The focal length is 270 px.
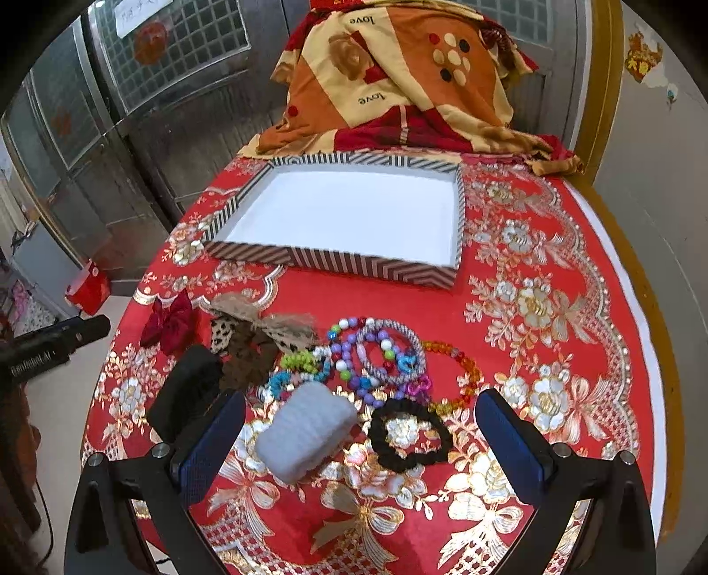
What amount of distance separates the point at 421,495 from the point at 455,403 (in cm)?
8.3

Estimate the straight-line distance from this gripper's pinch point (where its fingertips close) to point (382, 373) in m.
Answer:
0.098

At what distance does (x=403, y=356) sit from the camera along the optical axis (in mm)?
231

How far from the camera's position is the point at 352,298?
285 millimetres

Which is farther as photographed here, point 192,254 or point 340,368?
point 192,254

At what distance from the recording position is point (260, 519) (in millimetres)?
174

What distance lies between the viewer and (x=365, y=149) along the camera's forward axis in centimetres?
46.0

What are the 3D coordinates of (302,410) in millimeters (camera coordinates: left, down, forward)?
(41, 73, 194)

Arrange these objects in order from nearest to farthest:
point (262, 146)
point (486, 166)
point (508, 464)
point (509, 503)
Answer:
point (508, 464) → point (509, 503) → point (486, 166) → point (262, 146)

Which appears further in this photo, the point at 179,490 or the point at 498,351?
the point at 498,351

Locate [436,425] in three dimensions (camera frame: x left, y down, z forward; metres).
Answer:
(-0.064, 0.090, 0.201)

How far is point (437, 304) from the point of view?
270 millimetres

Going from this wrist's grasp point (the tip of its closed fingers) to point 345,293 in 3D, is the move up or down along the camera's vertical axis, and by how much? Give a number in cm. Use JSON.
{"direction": "up", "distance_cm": 5.9}

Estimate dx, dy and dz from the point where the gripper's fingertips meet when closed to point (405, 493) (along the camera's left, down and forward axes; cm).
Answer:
(-3.7, 10.6, 5.1)

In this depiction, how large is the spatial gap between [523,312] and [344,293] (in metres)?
0.195

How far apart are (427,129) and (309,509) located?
643 mm

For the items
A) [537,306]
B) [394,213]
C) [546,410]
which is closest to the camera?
[546,410]

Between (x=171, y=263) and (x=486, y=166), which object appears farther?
(x=486, y=166)

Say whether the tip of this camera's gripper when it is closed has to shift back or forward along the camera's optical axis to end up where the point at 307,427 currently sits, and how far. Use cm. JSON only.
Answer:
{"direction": "forward", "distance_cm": 5.6}

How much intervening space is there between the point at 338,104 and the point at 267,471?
0.661m

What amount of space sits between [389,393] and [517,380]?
0.120 m

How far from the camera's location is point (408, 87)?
16.38 inches

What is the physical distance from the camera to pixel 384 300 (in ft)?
0.917

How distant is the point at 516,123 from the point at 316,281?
0.772 meters

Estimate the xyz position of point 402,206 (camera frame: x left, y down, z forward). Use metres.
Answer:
(-0.064, -0.150, 0.357)

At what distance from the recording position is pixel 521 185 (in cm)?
37.8

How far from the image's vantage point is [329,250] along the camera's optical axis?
272mm
